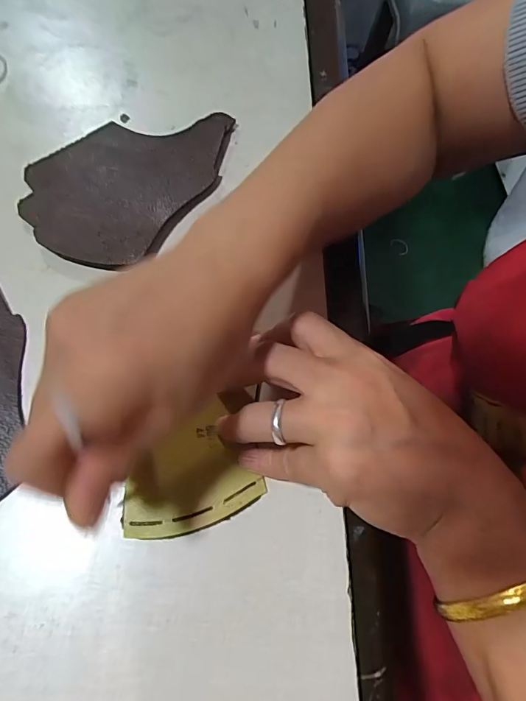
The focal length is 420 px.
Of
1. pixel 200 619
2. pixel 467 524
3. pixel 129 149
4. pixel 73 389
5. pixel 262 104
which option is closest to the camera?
pixel 73 389

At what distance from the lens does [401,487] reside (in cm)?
17.9

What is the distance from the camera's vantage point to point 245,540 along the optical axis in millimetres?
222

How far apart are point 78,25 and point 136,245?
25.2 cm

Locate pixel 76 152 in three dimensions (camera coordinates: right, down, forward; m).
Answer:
(-0.141, -0.150, 0.316)

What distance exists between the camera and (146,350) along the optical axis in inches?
5.88

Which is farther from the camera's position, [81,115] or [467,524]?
[81,115]

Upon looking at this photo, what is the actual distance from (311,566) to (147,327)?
6.04 inches

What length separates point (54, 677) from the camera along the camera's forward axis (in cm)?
19.6

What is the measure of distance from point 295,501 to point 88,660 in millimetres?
123

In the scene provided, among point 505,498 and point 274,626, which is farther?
point 274,626

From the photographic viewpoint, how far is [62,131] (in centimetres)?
32.9

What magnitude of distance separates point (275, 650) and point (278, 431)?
110mm

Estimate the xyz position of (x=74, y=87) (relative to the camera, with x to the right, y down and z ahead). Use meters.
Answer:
(-0.153, -0.214, 0.340)

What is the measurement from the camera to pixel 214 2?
0.404m

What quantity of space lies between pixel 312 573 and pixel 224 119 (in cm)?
32.3

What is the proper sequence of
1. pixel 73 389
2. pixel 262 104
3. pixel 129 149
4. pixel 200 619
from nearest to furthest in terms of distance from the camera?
1. pixel 73 389
2. pixel 200 619
3. pixel 129 149
4. pixel 262 104

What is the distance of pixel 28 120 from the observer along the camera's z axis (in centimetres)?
33.2

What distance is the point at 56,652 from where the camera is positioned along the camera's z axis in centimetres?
19.9

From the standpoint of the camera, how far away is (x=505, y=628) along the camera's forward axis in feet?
0.546

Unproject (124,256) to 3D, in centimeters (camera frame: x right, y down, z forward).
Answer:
(-9.1, -6.2, 27.6)

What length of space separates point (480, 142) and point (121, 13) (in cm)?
33.8
